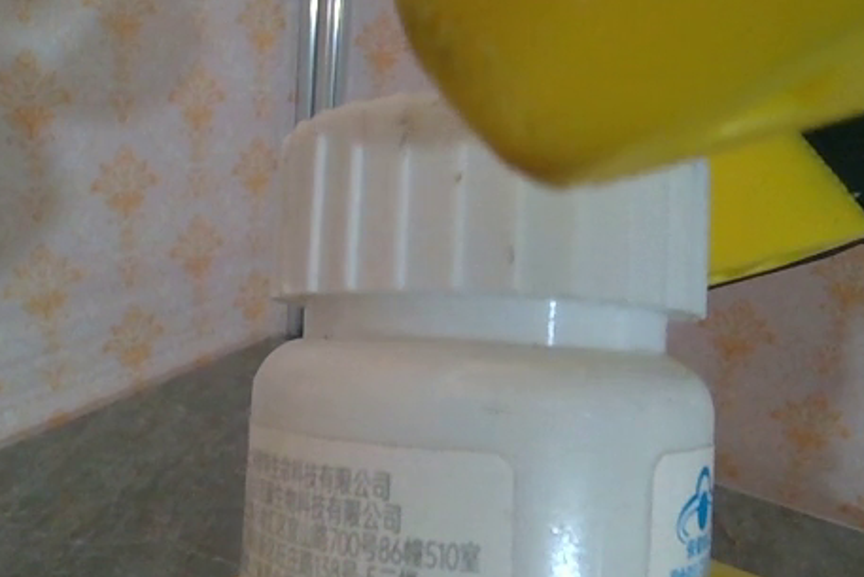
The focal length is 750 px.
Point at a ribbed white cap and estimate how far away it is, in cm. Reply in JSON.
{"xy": [399, 203], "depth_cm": 5.3}
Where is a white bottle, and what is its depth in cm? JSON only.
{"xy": [479, 487], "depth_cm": 4.9}
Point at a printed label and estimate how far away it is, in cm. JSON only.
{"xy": [375, 547], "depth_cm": 5.0}
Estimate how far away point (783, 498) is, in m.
0.619
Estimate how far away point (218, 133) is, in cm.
62.2
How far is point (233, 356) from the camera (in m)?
0.674
